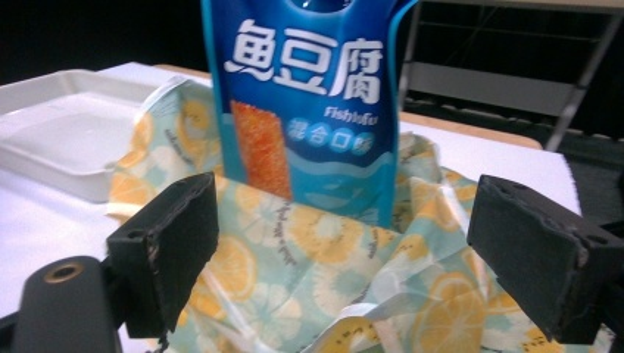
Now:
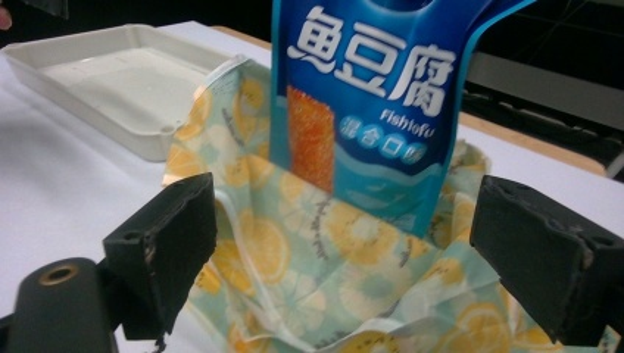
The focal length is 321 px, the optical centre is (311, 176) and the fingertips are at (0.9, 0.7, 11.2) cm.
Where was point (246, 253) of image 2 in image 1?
[210, 274]
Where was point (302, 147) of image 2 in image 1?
[255, 159]
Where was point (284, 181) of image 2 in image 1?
[240, 193]
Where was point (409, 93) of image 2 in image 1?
[348, 86]
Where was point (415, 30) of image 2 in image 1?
[343, 27]
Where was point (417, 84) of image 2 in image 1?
[353, 76]
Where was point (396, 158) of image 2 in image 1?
[347, 150]
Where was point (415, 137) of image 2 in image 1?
[361, 127]
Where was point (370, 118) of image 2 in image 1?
[315, 117]
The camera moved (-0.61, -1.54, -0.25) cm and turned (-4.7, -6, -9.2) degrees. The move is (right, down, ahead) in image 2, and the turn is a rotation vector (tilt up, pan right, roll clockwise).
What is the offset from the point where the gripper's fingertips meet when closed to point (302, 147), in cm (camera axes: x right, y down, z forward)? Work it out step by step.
In image 1: (255, 159)
Lens distortion: small
With the camera's turn undone = (255, 159) rotated by (4.7, 6, 9.2) degrees = (294, 127)
Shift in y = 127 - 147 = -20 px
Pixels from centre = 127 - 176 = -49 px
Depth = (focal length * move down - pixels from centre * move ahead) / shift = (321 * (-1.54) - (-49) * (-0.25)) / (-20) = (-494.34 - 12.25) / (-20) = -506.59 / (-20) = 25.3 cm
Right of the camera = (x - centre x) * depth / focal length = (302 - 311) * 25.3 / 321 = -0.7 cm
Down from the camera = (y - centre y) * depth / focal length = (147 - 176) * 25.3 / 321 = -2.3 cm
From the fingertips = (right, down, depth) - fingertips = (-0.7, -2.3, 25.3) - (0.9, 0.7, 11.2) = (-1.6, -3.0, 14.1) cm
Between the fingers? no
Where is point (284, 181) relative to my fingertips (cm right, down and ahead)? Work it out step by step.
In image 1: (240, 193)
Lens distortion: small
With the camera's turn undone = (240, 193) rotated by (4.7, 6, 9.2) degrees = (275, 158)
Shift in y = 158 - 181 = -23 px
Pixels from centre = 158 - 176 = -18 px
Depth = (focal length * move down - pixels from centre * move ahead) / shift = (321 * (-1.54) - (-18) * (-0.25)) / (-23) = (-494.34 - 4.5) / (-23) = -498.84 / (-23) = 21.7 cm
Right of the camera = (x - centre x) * depth / focal length = (284 - 311) * 21.7 / 321 = -1.8 cm
Down from the camera = (y - centre y) * depth / focal length = (181 - 176) * 21.7 / 321 = 0.3 cm
From the fingertips = (right, down, depth) - fingertips = (-1.8, 0.3, 21.7) - (0.9, 0.7, 11.2) = (-2.7, -0.4, 10.5) cm
Between the fingers? no
